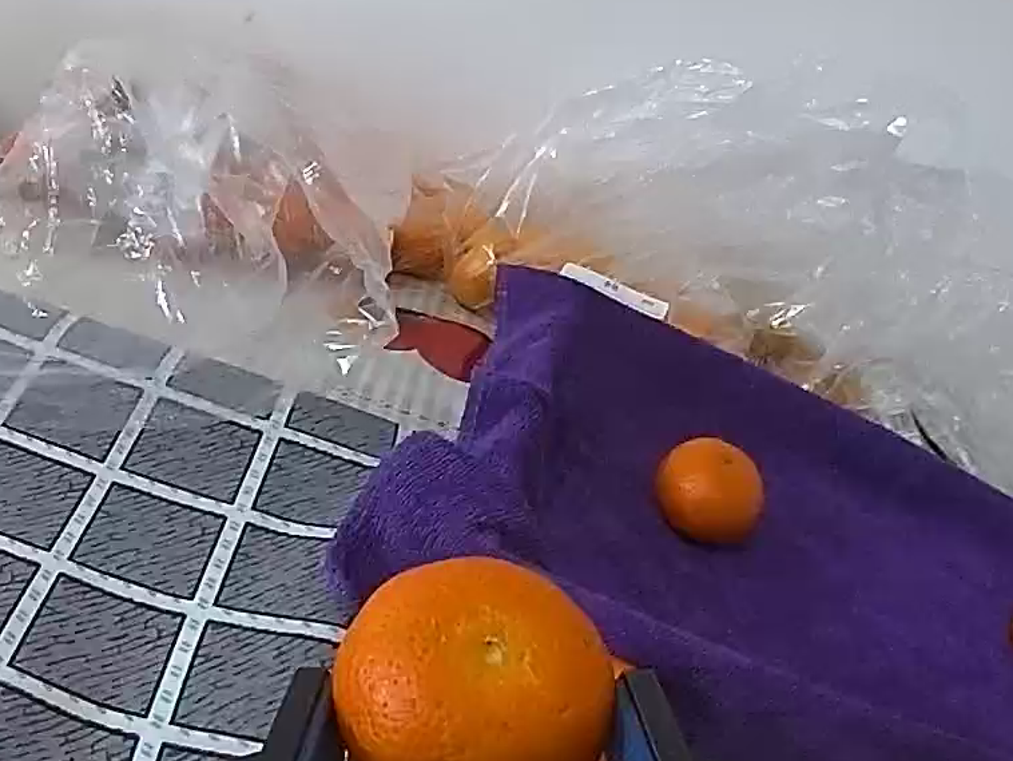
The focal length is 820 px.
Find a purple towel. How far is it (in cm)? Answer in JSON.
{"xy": [838, 649], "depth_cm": 27.3}
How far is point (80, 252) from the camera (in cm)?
27.2
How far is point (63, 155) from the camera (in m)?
0.27
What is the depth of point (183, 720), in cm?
17.6
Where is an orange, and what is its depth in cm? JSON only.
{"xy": [468, 678], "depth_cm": 10.2}
